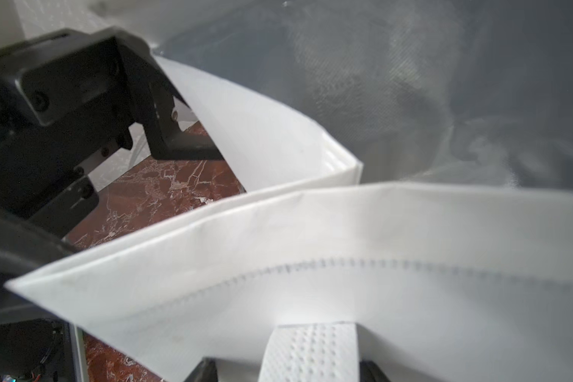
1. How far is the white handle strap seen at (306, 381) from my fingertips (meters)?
Looks like 0.029 m.
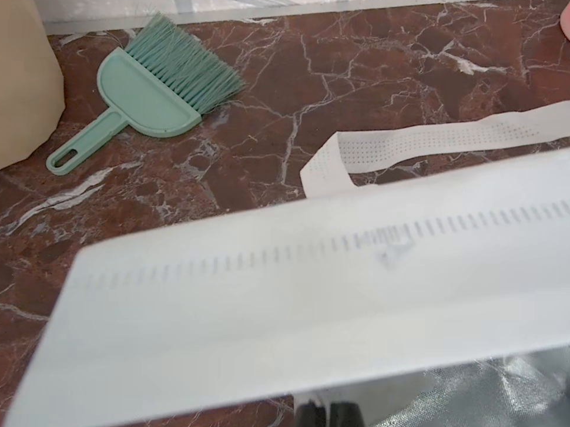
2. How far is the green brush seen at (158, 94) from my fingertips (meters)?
Looks like 0.394 m.
